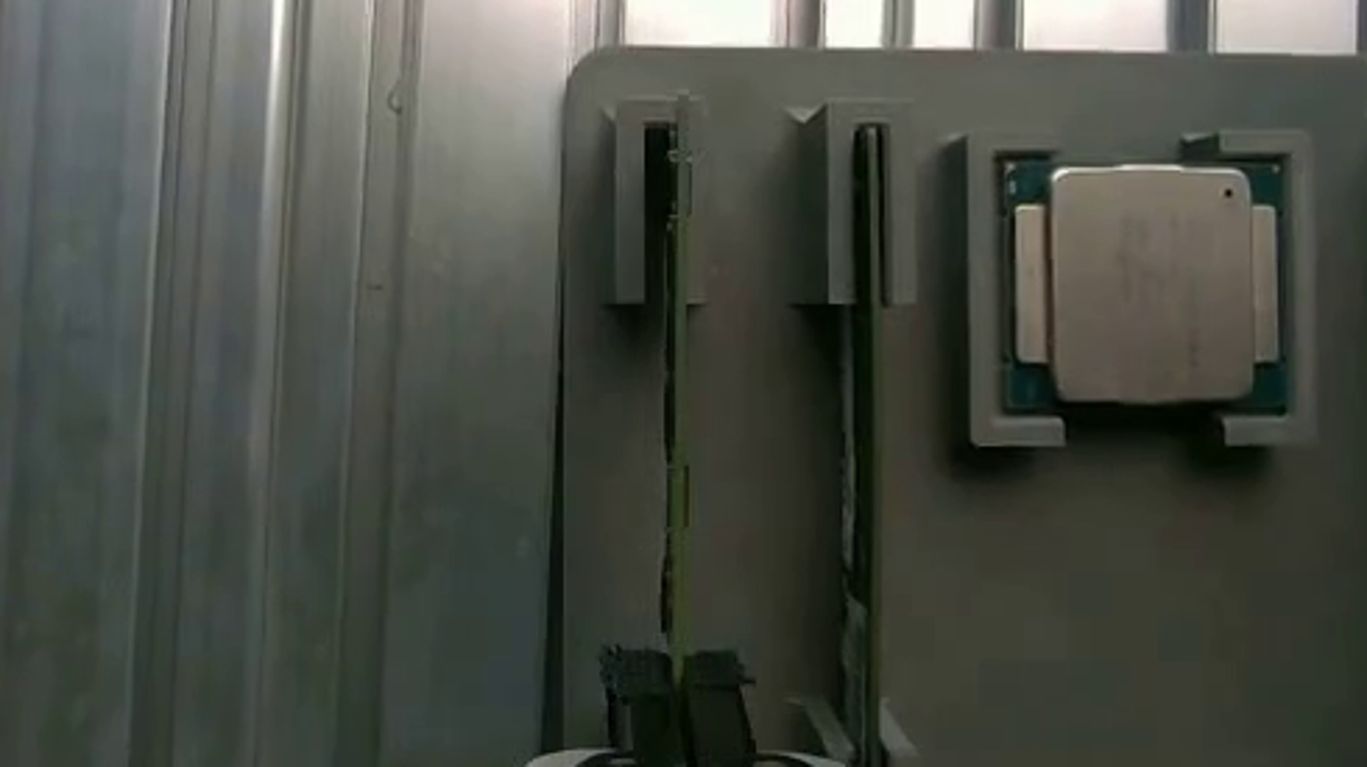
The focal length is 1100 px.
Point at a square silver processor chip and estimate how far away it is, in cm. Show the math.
Pixel: (1153, 244)
Opposite edges: (1150, 165), (1150, 403)
Apparent size = 403 - 165 = 238 px
Actual size: about 4.3 cm
Depth = focal length * actual size / apparent size = 1100 * 4.3 / 238 = 19.9 cm
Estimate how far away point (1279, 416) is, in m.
0.200
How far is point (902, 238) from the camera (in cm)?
18.9
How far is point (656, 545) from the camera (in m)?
0.209
